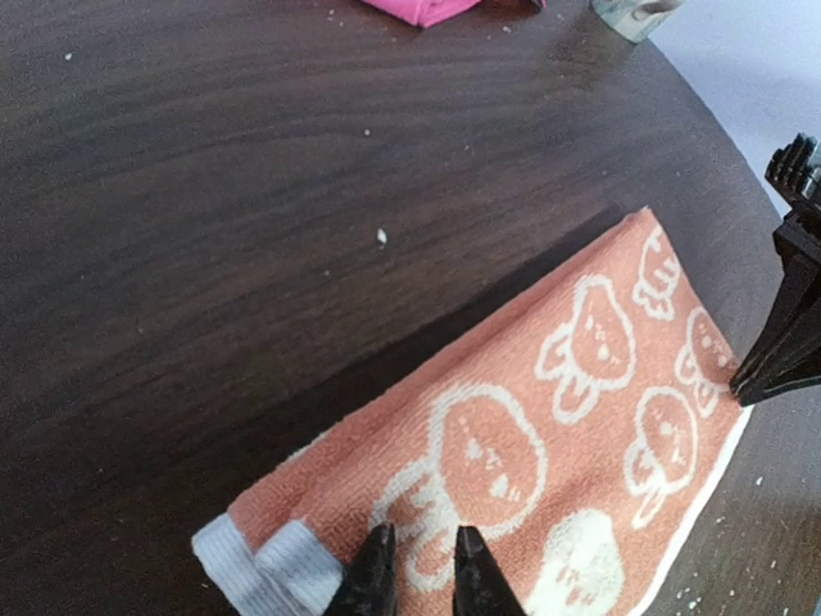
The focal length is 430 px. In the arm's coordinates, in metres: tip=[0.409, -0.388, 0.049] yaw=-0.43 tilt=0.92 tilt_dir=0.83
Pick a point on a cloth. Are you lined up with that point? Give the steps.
Cloth: at (574, 429)
Spot straight below the gripper: (409, 541)
Error right in the image ≈ 0.063 m
Error up in the image ≈ 0.035 m
Image right, in the arm's axes = (cos(yaw), sin(yaw)) = (cos(-0.43), sin(-0.43)) = (0.909, -0.417)
Image up, in the arm's axes = (-sin(yaw), cos(yaw)) = (0.417, 0.909)
Move = error right × image right + error up × image up = 0.063 × (0.909, -0.417) + 0.035 × (0.417, 0.909) = (0.072, 0.006) m
New position = tip + move = (0.409, -0.388) + (0.072, 0.006) = (0.481, -0.382) m
Distance to move = √(0.072² + 0.006²) = 0.072 m
Lined up (within 0.02 m)? 0.072 ≥ 0.02, so no
